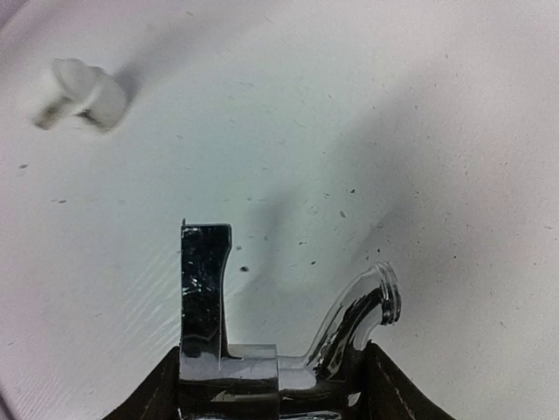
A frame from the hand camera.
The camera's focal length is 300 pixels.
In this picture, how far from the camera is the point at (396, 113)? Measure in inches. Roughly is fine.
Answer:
6 in
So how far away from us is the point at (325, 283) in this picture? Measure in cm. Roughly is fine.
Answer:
14 cm
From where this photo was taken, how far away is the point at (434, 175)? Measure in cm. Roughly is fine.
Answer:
14 cm
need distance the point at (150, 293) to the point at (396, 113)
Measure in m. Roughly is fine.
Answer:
0.16 m
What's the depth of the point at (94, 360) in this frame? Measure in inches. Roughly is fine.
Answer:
6 in
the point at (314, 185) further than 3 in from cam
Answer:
yes
